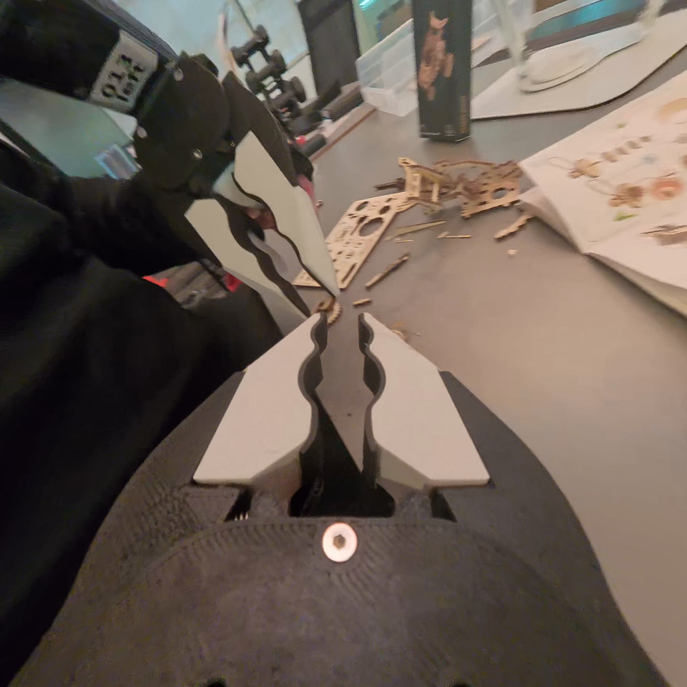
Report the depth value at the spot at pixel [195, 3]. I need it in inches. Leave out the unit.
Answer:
138.8
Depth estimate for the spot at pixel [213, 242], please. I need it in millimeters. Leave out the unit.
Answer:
181
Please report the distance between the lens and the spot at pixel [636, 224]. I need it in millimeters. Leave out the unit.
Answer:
186
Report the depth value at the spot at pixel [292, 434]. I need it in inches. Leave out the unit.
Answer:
2.9
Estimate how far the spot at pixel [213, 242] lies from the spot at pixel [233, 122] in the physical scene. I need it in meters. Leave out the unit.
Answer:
0.067
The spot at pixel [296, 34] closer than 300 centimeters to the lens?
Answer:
No
